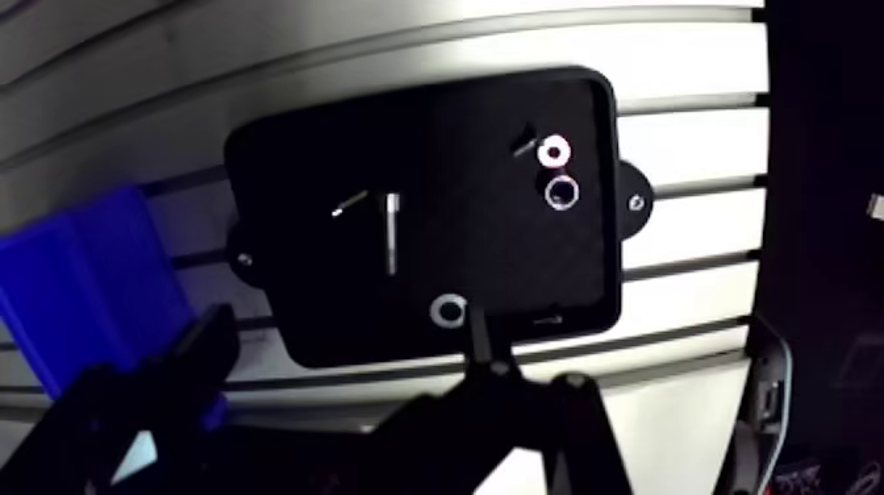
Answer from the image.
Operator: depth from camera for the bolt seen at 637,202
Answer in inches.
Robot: 10 inches
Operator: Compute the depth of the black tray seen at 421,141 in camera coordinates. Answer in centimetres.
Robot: 25 centimetres
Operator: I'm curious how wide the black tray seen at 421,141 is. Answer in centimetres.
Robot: 20 centimetres
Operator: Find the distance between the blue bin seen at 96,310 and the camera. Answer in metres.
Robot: 0.22 metres
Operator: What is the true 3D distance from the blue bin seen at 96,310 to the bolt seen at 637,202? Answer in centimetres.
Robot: 29 centimetres
